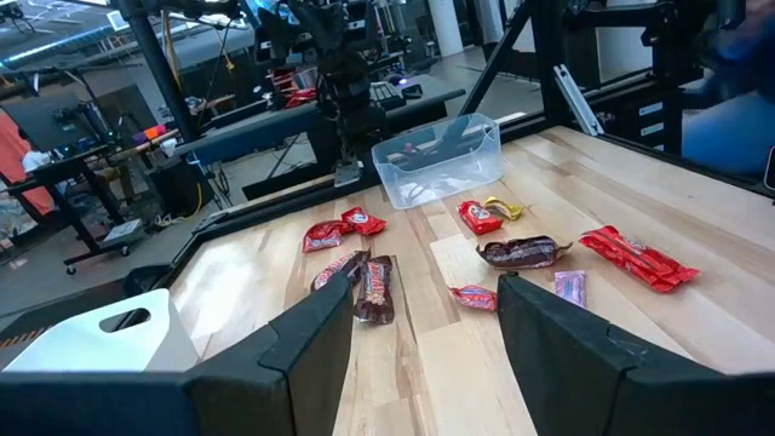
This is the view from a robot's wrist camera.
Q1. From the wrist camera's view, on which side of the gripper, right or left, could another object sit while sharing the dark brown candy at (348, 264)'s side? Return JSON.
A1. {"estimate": "left"}

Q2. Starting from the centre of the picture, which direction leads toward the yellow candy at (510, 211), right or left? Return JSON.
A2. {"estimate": "right"}

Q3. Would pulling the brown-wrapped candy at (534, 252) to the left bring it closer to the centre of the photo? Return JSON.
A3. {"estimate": "yes"}

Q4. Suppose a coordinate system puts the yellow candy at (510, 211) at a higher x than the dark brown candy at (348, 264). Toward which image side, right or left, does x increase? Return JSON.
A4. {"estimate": "right"}

